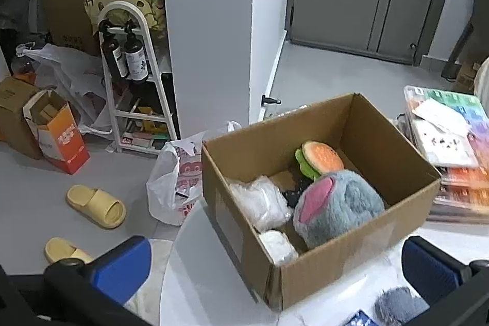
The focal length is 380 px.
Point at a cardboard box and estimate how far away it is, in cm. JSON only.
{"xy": [372, 146], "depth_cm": 46.0}
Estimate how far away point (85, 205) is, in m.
1.168
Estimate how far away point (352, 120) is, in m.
0.475
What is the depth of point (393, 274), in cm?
40.2
